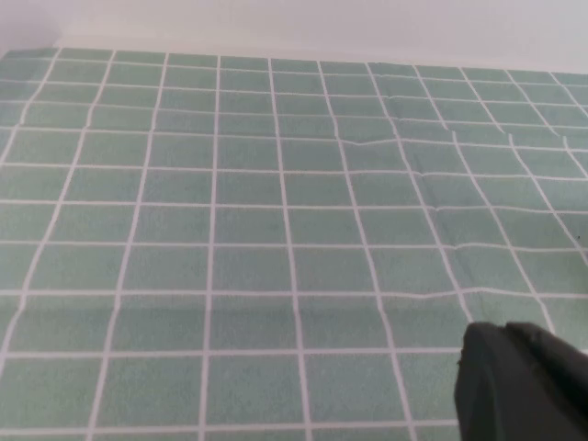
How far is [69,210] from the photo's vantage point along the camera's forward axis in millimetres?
357

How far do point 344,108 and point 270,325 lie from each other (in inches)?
10.08

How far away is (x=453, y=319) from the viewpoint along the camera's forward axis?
0.301 metres

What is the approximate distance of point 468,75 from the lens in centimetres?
54.8

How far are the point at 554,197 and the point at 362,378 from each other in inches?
8.87

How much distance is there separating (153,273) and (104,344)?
0.175 ft

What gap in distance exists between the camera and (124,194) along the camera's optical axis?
373mm

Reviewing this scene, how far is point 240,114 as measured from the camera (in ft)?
1.536

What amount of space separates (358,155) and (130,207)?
174 millimetres

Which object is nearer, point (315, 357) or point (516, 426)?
point (516, 426)

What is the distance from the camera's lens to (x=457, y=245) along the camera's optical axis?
351 mm

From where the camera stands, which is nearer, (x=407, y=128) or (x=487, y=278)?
(x=487, y=278)

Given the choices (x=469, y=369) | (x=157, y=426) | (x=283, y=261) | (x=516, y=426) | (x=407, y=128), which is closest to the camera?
(x=516, y=426)

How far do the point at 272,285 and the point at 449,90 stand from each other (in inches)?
12.17

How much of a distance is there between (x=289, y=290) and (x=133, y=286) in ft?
0.283

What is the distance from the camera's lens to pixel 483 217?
378 mm

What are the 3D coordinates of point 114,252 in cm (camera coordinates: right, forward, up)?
(-10.2, 32.9, -1.4)

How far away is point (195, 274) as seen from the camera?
0.317 m

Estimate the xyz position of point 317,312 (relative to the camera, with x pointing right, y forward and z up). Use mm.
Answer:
(16, 298, -46)

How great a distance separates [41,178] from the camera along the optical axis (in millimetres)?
382

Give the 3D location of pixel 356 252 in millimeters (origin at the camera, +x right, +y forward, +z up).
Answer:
(41, 339, -15)

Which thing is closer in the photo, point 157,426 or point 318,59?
point 157,426

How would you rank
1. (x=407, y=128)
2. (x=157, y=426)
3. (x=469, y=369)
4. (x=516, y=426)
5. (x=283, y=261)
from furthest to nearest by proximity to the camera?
(x=407, y=128), (x=283, y=261), (x=157, y=426), (x=469, y=369), (x=516, y=426)
